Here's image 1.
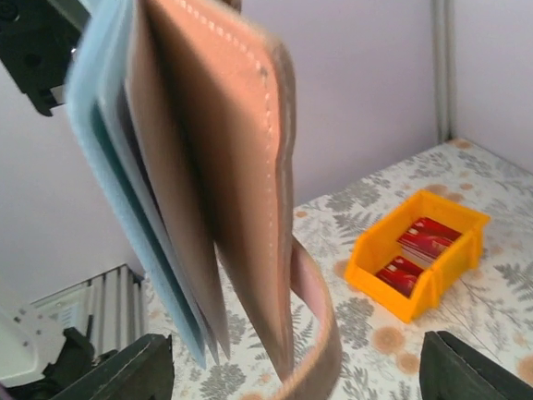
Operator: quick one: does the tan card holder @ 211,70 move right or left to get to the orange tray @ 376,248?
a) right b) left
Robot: a
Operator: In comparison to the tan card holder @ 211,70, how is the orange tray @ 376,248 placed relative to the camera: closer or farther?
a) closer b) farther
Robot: b
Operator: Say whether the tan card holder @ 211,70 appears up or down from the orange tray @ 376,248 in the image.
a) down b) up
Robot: b
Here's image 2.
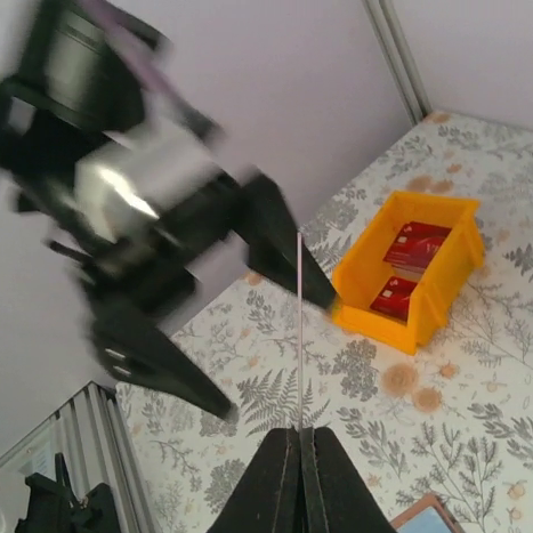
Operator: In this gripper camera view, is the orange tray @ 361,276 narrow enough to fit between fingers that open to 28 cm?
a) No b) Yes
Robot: b
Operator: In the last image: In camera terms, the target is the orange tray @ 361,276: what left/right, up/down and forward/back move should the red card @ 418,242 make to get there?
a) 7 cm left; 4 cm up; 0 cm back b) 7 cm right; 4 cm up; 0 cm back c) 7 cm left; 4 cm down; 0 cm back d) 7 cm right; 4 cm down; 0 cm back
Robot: c
